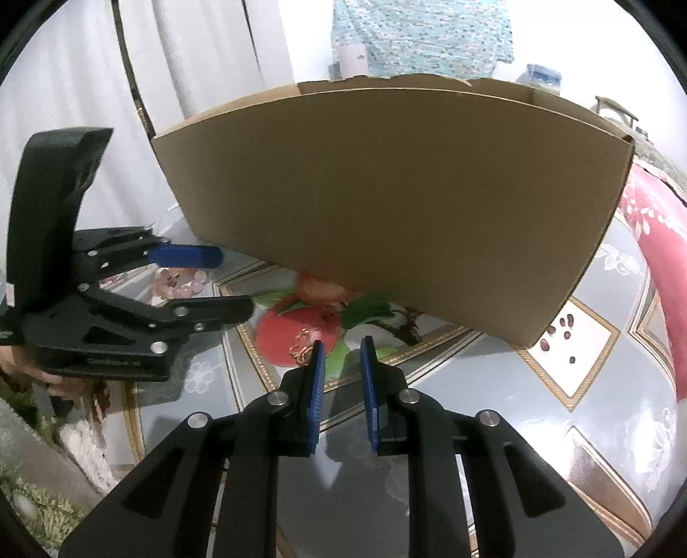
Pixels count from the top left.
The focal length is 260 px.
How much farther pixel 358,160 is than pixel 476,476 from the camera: 37 mm.
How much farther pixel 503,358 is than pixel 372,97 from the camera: 46 mm.
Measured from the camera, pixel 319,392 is 95 mm away.
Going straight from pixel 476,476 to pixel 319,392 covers 65 mm.
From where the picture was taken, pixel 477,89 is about 185 mm away.
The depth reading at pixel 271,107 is 87 mm.
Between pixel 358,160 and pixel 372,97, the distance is 26 mm.
